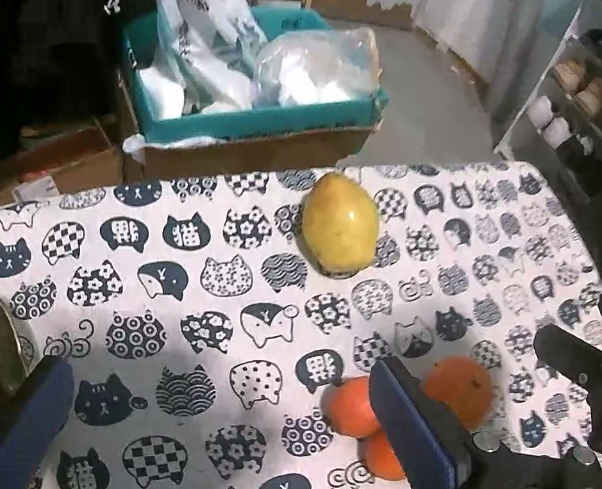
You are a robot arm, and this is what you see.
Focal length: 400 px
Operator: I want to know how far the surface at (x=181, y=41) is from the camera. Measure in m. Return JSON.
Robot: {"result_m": 0.445}
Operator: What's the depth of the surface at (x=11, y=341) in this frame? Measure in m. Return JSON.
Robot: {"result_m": 0.190}
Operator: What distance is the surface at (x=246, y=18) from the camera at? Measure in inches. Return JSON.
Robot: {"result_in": 21.6}
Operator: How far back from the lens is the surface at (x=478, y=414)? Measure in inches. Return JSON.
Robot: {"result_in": 10.3}
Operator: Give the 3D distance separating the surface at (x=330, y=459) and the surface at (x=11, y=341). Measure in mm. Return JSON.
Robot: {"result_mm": 234}
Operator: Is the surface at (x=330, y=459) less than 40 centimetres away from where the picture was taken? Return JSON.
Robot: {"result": true}
